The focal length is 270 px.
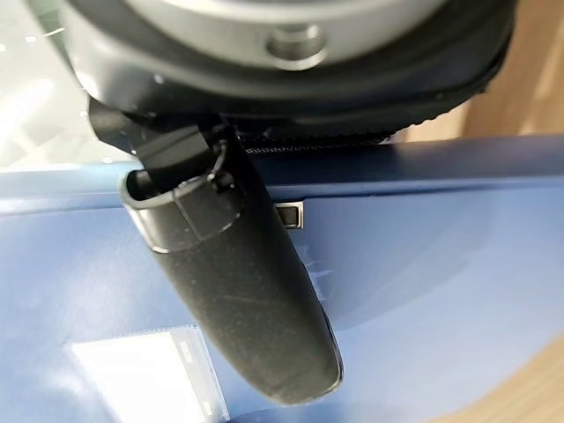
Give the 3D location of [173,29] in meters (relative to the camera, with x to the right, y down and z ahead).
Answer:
(-0.017, -0.031, 0.043)

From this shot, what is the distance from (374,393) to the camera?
0.515ft

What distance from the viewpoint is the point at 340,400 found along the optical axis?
0.161 meters

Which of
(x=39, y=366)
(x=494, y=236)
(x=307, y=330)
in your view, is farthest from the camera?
(x=39, y=366)

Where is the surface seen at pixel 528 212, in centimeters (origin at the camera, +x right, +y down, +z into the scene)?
(9.2, -0.3, 9.7)

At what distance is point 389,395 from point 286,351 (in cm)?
12.1

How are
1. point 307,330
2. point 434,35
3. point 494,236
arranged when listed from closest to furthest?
point 434,35, point 307,330, point 494,236

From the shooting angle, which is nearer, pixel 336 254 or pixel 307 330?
pixel 307 330

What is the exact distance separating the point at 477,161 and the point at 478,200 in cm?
1.5

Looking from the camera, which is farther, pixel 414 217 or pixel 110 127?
pixel 414 217

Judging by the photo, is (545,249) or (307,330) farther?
(545,249)

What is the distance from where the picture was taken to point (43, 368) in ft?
0.420

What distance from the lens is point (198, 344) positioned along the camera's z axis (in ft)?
0.420

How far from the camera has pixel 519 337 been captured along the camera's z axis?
135 mm

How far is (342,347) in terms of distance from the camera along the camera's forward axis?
5.30 inches

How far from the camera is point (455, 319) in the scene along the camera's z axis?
0.128 m

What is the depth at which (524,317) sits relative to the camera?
5.00 inches

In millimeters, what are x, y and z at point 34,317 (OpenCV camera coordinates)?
(-104, 41, 112)

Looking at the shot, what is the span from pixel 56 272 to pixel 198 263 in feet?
0.255

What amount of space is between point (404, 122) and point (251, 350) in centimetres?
7.5

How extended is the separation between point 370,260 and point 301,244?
0.096 feet

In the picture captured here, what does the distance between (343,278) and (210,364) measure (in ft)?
0.275

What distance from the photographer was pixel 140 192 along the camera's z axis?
6.4 centimetres
